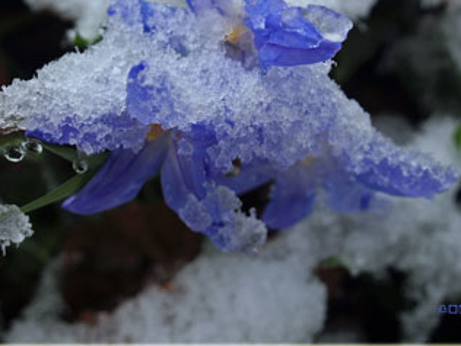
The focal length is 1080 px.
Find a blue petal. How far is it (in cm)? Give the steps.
Position in the image: (293, 31)
Edges: (244, 21), (342, 41)
Size in pixels = √((342 - 244)² + (41 - 21)²) = 100 px
Actual size ≈ 1.4 cm
Distance = focal length · actual size / size in pixels = 1080 · 1.4 / 100 = 15.1 cm
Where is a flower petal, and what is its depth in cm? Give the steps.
Position in the image: (207, 203)
Edges: (167, 161), (254, 250)
Size in pixels = √((254 - 167)² + (250 - 161)²) = 124 px
Actual size ≈ 1.9 cm
Distance = focal length · actual size / size in pixels = 1080 · 1.9 / 124 = 16.5 cm
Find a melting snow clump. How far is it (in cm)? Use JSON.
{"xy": [6, 225], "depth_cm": 15.6}
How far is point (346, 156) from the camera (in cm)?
17.2
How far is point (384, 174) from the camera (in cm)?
17.3
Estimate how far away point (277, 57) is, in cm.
15.0
